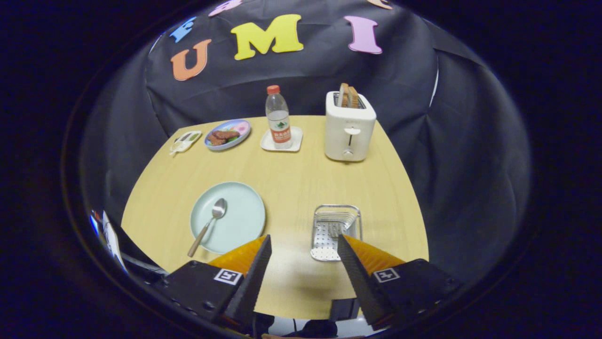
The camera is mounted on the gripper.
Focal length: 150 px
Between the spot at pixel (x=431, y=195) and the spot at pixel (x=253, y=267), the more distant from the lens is the spot at pixel (x=431, y=195).
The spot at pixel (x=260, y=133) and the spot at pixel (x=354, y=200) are 452 mm apart.
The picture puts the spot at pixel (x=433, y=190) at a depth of 591 mm.
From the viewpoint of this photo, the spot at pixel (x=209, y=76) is 539 mm away.
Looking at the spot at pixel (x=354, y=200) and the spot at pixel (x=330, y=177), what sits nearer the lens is the spot at pixel (x=354, y=200).
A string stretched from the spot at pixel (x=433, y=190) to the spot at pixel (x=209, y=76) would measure 1427 mm.
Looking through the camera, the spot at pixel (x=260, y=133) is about 571 mm away.
